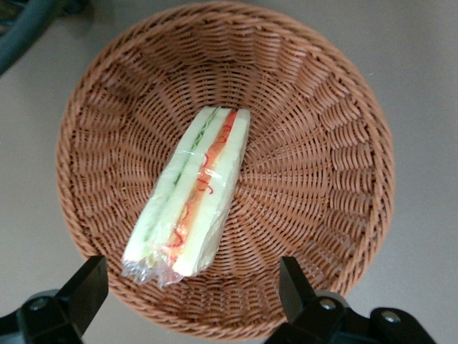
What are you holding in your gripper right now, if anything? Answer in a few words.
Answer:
Nothing, the gripper is open.
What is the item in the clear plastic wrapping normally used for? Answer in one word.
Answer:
Eating
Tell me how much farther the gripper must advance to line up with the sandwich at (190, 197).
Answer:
0.052 m.
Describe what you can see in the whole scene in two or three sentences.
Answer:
A round brown wicker basket sits on a plain light grey surface, with a sandwich wrapped in clear plastic lying inside it. The sandwich has white bread with green and red fillings. Two black gripper fingers reach in from the bottom of the view, and part of a dark bluish-green object shows in the top left corner.
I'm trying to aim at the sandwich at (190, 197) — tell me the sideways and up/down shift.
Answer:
Left by 0.007 m, up by 0.022 m.
